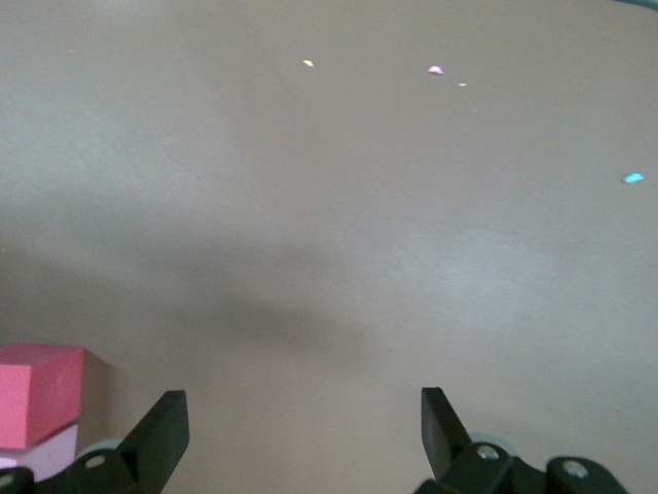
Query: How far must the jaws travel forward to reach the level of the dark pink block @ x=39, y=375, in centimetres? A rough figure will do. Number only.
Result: 12
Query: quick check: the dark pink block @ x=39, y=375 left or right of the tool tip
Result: left
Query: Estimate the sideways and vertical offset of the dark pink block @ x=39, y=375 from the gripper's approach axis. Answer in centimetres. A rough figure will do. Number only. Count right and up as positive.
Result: (-20, -5)
